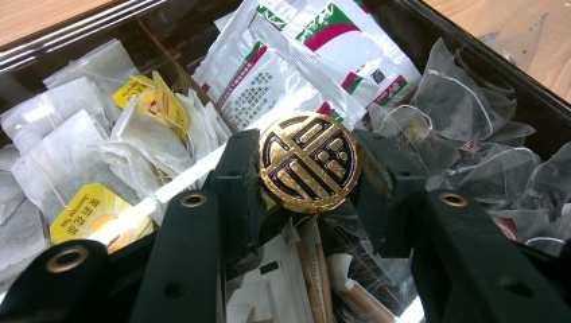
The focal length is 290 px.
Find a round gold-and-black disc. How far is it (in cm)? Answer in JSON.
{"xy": [310, 170], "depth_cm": 9.4}
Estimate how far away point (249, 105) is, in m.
0.16
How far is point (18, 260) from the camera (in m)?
0.10
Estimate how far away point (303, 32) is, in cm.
16.4
